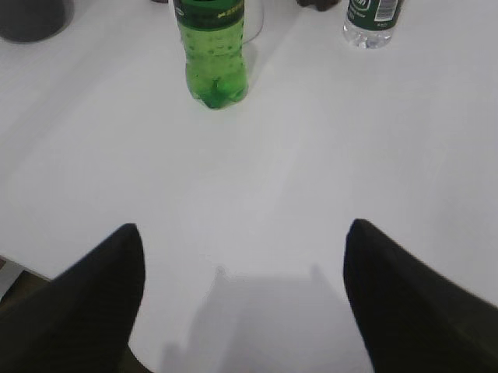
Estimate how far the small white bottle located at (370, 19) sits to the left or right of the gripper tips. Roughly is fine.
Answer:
Right: 14 cm.
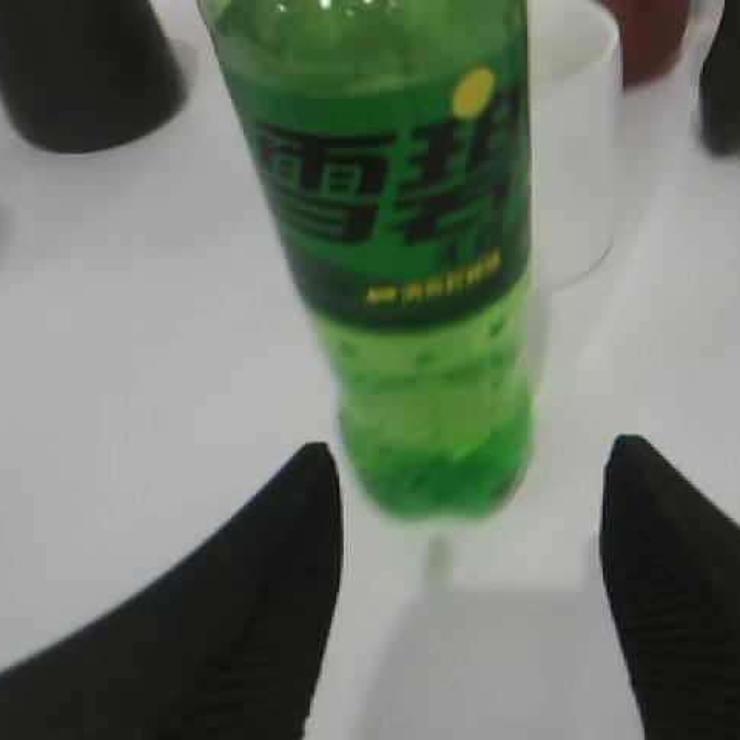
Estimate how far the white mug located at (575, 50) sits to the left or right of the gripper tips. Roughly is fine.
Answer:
Right: 4 cm.
